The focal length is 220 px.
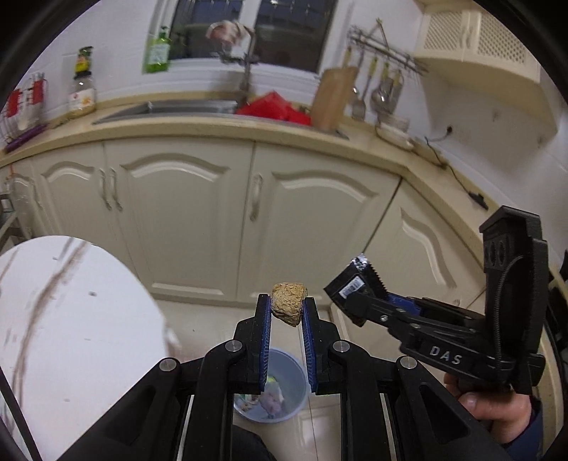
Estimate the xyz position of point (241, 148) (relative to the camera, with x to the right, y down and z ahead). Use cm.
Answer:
(-11.3, -26.5, 53.7)

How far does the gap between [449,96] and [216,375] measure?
164.9 cm

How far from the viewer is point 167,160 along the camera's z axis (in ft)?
1.730

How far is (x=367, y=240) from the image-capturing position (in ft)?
2.658

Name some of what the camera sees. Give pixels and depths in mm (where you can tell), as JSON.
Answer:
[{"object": "round white marble table", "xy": [71, 337]}, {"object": "pale blue trash bin", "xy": [280, 394], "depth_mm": 742}, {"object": "brown crumbly food scrap", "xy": [288, 307], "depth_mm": 126}]

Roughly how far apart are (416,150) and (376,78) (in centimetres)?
48.4

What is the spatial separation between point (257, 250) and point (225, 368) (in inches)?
29.07

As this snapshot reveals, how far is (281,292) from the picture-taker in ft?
0.435

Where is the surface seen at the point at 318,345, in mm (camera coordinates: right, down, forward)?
(12, 35, 81)

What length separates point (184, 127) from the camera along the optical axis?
46.7 cm

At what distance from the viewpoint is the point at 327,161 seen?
58.1cm

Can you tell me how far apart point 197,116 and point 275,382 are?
0.928 m

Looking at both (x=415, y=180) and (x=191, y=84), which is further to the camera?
(x=191, y=84)

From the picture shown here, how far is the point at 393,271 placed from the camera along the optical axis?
2.184 ft

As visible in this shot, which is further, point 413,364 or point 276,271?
point 276,271

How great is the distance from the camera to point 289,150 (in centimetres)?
55.4

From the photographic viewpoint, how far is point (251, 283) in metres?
0.927

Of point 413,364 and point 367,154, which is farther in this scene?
point 367,154
